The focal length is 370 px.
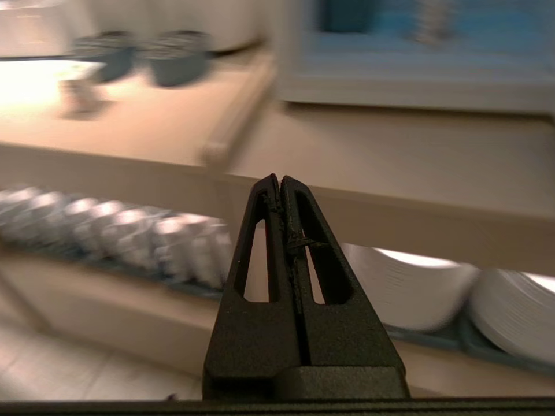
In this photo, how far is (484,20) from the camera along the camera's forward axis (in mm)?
562

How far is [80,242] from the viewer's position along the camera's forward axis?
101.0 centimetres

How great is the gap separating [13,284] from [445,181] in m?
1.191

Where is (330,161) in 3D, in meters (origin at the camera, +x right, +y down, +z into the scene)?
(0.063, -0.056, 0.457)

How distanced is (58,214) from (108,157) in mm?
566

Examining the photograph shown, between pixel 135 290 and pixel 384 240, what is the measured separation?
69.4 cm

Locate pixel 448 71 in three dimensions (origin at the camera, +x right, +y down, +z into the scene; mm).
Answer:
(210, -169, 483)

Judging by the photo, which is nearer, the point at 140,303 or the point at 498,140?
the point at 498,140

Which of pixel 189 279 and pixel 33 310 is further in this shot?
pixel 33 310

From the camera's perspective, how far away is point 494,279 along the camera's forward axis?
27.37 inches

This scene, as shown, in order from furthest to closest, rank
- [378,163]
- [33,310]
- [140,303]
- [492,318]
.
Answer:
[33,310] → [140,303] → [492,318] → [378,163]

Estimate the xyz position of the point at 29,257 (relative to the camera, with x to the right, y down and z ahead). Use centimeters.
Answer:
(-71.0, 14.2, 102.5)

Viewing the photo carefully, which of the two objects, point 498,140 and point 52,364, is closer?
point 498,140

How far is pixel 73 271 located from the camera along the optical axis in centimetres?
98.4

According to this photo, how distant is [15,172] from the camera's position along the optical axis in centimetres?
60.0

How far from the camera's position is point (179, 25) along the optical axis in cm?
67.6

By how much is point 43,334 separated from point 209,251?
3.018 feet

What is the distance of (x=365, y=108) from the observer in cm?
52.9

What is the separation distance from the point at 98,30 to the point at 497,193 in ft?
2.414

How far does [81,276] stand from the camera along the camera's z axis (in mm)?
973

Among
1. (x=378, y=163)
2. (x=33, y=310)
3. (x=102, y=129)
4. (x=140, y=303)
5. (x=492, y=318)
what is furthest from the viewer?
(x=33, y=310)

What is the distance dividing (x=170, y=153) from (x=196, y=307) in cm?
50.2

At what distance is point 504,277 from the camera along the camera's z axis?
667mm
